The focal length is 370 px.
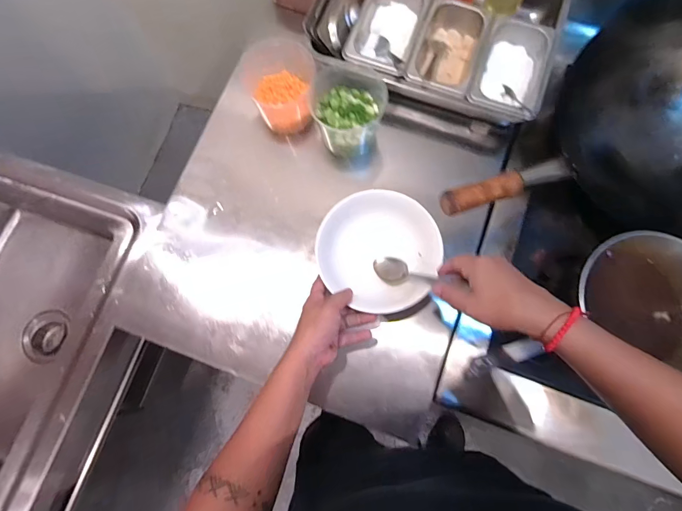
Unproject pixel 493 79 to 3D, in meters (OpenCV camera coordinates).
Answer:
(0.259, -0.299, 0.623)

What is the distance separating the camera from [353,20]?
615mm

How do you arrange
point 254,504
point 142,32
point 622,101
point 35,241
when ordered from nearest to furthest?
point 254,504 → point 622,101 → point 35,241 → point 142,32

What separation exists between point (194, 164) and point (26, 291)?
612 mm

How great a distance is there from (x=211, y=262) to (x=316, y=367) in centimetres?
26.4

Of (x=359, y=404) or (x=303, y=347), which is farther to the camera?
(x=359, y=404)

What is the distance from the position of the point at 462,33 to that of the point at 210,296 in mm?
626

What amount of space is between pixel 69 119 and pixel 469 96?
119.9 cm

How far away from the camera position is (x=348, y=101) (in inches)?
23.15

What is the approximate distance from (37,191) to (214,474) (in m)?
0.606

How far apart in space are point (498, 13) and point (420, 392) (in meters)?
0.627

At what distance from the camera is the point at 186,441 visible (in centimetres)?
130.0

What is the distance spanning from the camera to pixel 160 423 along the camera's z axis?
1.285 metres

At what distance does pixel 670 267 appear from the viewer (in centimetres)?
50.0

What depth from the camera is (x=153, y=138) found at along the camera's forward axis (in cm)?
143.3

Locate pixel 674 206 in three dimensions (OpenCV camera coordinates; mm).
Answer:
(525, -76, 573)

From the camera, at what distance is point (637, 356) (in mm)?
322

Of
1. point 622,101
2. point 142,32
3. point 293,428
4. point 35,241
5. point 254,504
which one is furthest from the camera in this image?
point 142,32

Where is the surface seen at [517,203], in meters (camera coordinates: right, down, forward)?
(0.287, -0.084, 0.594)

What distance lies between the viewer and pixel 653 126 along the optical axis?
0.585m

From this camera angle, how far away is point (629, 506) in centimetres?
118.5

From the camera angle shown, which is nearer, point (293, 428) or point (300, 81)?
point (293, 428)

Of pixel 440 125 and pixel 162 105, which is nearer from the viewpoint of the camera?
pixel 440 125
